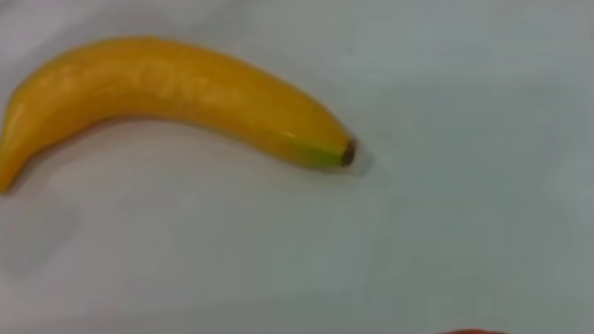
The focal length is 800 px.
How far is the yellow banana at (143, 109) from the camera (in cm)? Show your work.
Physical size ≈ 14.5 cm
Edge pixels: (3, 119), (313, 97)
Size in pixels = √((313 − 3)² + (119 − 97)²) = 311 px
Depth = focal length × physical size / size in pixels = 800 × 14.5 / 311 = 37.3 cm
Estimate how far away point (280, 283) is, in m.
0.363
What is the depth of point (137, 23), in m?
0.424
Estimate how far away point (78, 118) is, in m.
0.384
